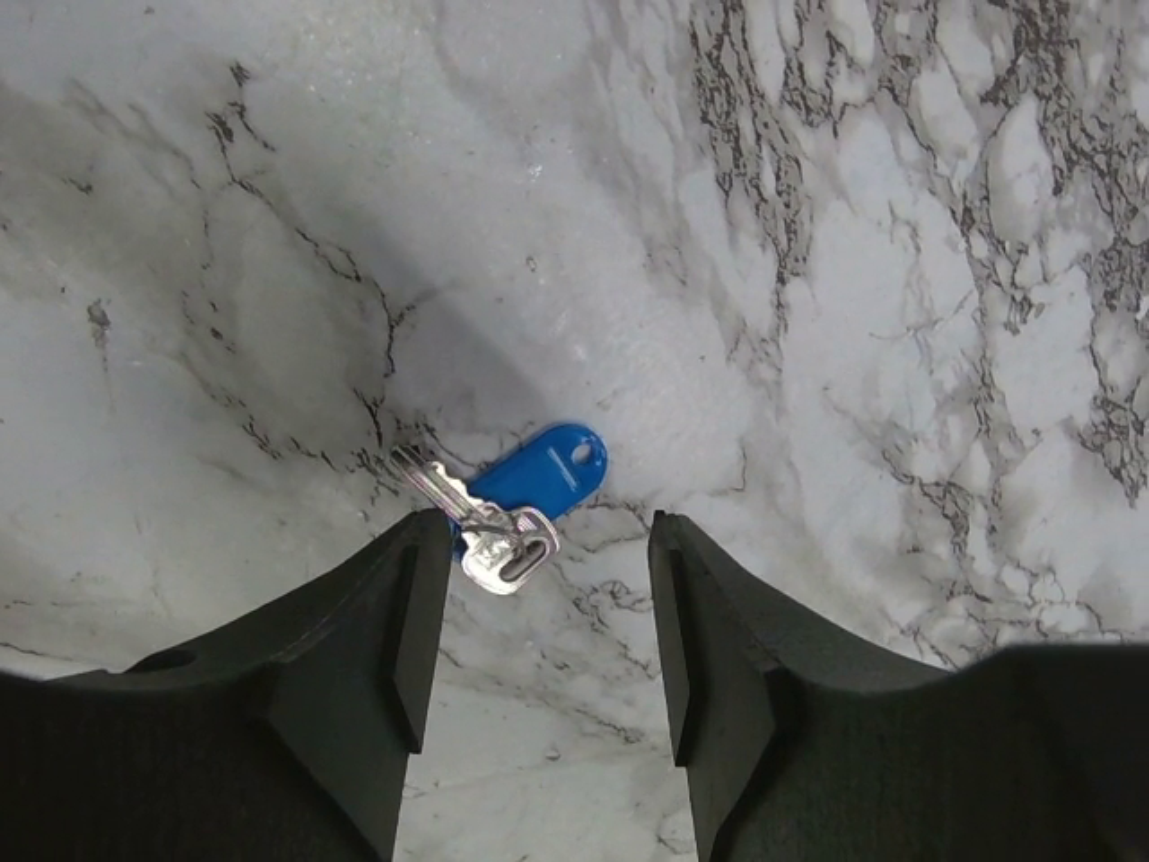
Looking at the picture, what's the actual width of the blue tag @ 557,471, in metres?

I'd estimate 0.031 metres.

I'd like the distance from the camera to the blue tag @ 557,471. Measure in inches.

Depth: 7.2 inches.

